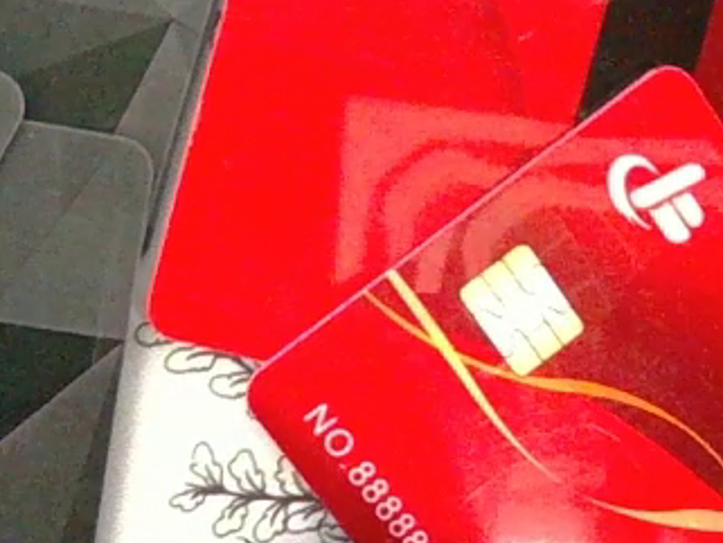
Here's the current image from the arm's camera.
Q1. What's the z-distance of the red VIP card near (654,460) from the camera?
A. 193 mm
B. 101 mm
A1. B.

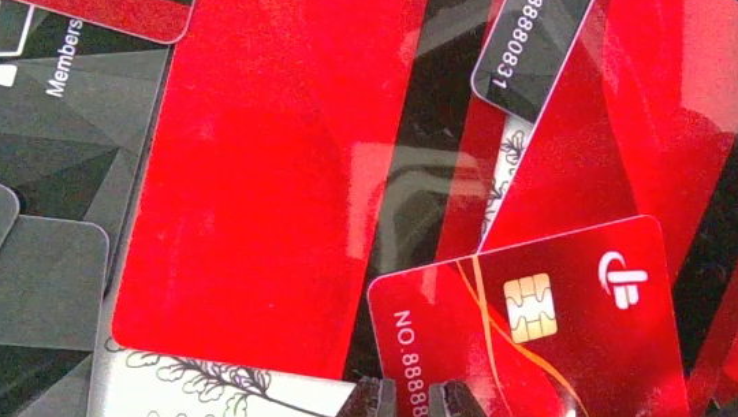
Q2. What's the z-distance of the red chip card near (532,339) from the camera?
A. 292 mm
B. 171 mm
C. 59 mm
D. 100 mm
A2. D.

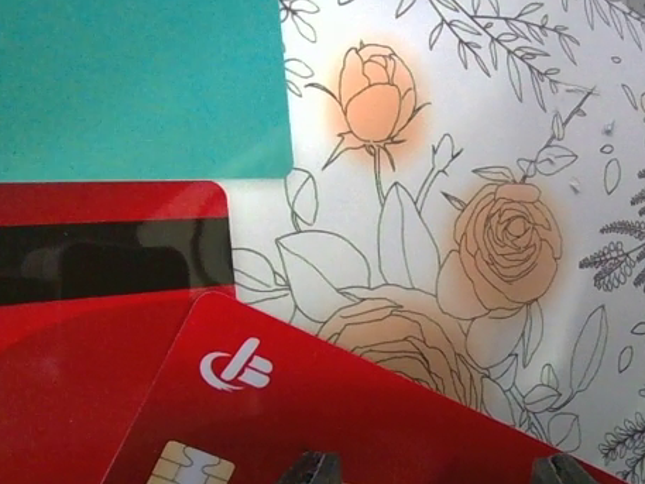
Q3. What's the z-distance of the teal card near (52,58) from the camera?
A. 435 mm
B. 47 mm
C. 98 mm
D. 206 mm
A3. C.

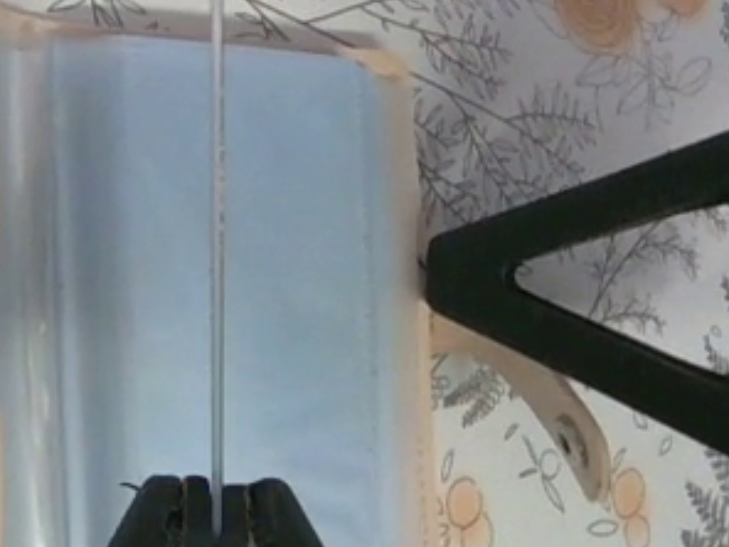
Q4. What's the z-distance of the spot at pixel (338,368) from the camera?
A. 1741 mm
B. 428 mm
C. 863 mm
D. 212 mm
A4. D.

